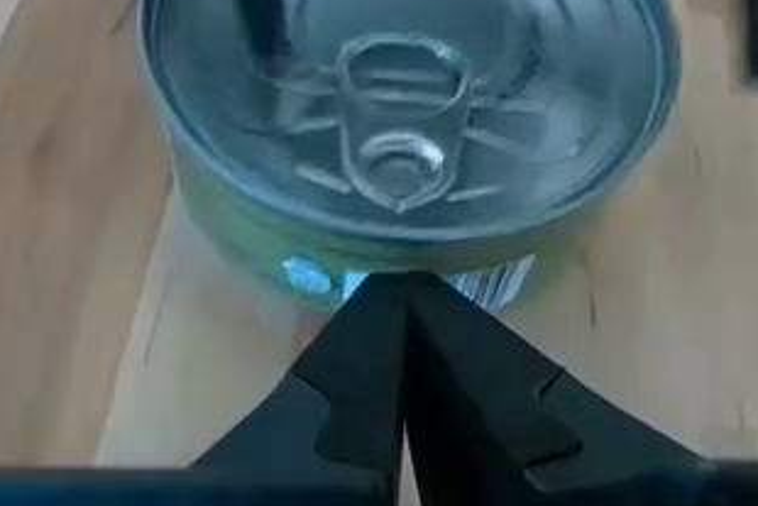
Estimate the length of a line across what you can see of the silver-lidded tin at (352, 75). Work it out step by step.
True size ≈ 7.8 cm
Edge pixels: (149, 72), (675, 80)
Size in the image = sqrt((675 - 149)^2 + (80 - 72)^2) = 526 px
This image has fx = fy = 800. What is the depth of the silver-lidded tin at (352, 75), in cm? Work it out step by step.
Distance from the camera = focal length * true size / size in the image = 800 * 7.8 / 526 = 11.9 cm
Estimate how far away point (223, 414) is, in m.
0.12
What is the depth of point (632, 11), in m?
0.12
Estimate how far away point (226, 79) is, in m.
0.12
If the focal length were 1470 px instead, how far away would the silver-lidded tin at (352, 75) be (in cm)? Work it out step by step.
Distance from the camera = focal length * true size / size in the image = 1470 * 7.8 / 526 = 21.8 cm
